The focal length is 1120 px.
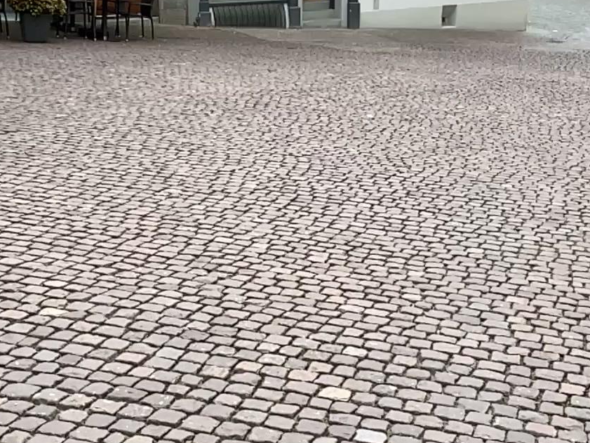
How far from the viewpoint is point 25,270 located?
474cm

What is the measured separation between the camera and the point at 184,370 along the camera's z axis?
3.81m

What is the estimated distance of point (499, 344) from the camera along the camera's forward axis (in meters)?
4.24

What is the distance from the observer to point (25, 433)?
10.7ft

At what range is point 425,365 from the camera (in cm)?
399

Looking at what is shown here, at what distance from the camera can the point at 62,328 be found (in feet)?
13.5
